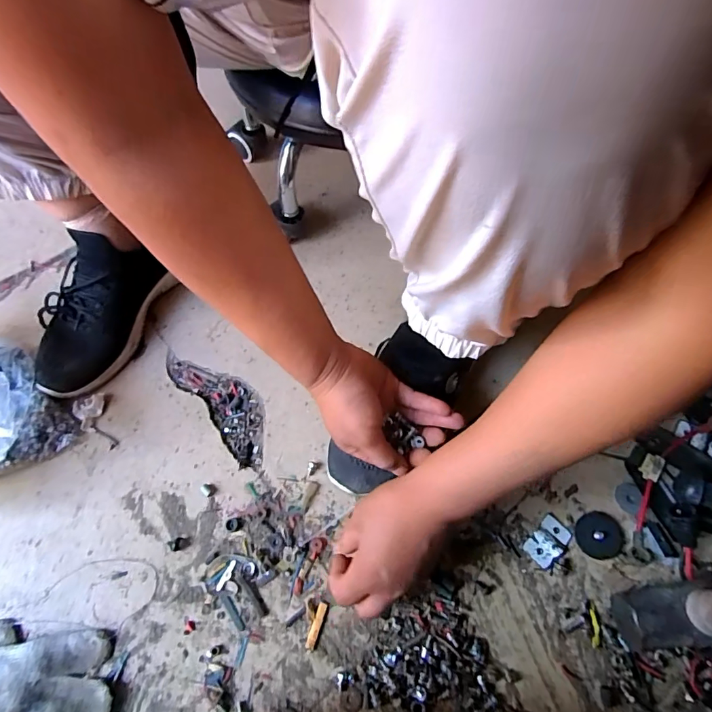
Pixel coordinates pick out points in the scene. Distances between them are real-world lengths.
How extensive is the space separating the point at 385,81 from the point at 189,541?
1.410 ft

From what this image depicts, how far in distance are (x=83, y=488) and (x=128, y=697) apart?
18.9 cm

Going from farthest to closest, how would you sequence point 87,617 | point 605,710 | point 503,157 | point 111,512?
point 111,512, point 87,617, point 605,710, point 503,157

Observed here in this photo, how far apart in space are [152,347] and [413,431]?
1.088 ft

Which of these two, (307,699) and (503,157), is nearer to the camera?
(503,157)

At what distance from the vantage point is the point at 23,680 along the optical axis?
14.34 inches

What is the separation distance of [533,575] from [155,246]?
41.4cm

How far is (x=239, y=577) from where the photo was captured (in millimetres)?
408

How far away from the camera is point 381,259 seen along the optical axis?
56.5 centimetres

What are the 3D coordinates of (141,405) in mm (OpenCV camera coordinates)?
(-237, 55, 490)

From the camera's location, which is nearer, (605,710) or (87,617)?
(605,710)

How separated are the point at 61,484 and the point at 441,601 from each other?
0.390 m

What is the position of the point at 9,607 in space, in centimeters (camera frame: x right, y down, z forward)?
(-30.9, 22.3, 39.8)

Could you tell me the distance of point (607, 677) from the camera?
0.369 m

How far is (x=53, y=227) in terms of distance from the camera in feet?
1.992

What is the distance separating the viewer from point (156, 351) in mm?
522

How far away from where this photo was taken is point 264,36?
335mm

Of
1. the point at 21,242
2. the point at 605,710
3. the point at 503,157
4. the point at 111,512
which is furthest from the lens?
the point at 21,242

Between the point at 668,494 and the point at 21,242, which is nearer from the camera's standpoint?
the point at 668,494

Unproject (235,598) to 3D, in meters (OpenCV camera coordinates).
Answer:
(-0.108, 0.219, 0.401)

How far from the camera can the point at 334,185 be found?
63.3 centimetres

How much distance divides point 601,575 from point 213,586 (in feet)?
1.167

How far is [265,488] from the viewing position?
446mm
